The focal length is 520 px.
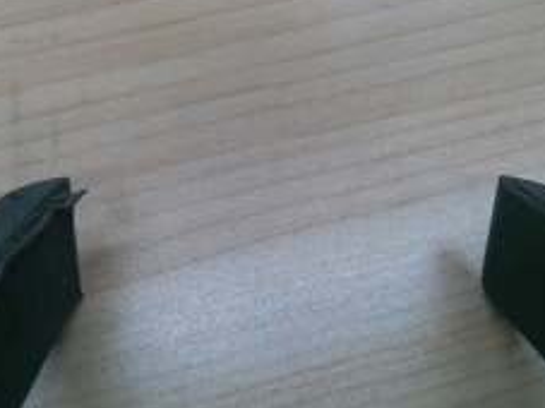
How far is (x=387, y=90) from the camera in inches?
5.13

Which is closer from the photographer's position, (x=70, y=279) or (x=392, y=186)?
(x=70, y=279)

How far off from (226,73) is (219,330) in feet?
0.207

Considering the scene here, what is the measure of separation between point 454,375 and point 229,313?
0.044 meters

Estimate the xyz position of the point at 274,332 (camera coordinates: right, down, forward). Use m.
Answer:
(0.000, 0.025, 0.104)

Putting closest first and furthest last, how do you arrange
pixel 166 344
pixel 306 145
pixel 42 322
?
pixel 42 322
pixel 166 344
pixel 306 145

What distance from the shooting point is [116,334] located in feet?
0.333

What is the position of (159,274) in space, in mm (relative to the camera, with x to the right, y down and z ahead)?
(-24, 15, 107)

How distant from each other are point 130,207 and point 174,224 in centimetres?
1.0

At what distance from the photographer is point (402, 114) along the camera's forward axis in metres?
0.128

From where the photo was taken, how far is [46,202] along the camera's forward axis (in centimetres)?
7.9

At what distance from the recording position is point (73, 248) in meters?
0.086

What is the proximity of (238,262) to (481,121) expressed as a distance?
6.8cm

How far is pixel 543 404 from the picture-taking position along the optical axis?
10.3 centimetres

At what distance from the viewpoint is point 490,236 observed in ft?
0.324

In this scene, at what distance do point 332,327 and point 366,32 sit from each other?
0.077 meters

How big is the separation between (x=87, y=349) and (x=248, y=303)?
3.3 centimetres

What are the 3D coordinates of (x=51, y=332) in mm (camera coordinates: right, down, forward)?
(-35, 20, 79)

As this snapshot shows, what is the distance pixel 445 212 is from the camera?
0.118 metres

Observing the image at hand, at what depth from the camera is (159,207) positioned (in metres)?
0.113

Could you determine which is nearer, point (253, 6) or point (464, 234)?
point (464, 234)

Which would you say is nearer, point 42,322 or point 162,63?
point 42,322

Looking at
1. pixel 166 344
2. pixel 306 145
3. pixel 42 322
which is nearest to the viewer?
pixel 42 322
